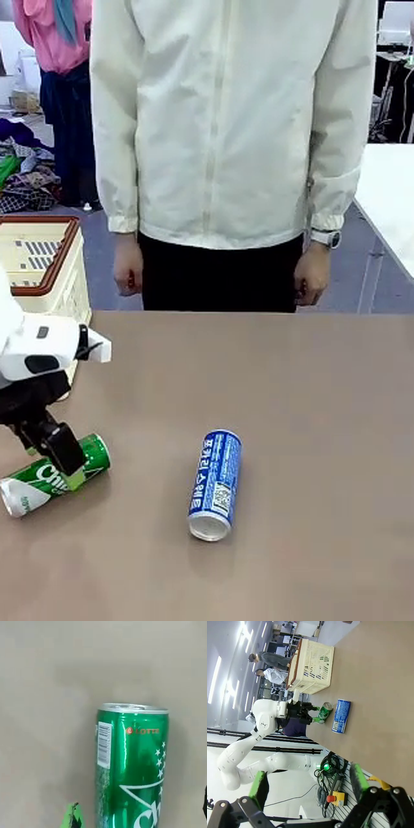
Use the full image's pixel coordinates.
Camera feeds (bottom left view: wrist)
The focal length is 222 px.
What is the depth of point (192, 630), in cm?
17.6
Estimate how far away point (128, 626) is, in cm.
16.8
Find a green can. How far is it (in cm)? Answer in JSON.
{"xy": [128, 786], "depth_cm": 14.2}
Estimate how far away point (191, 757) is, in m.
0.20
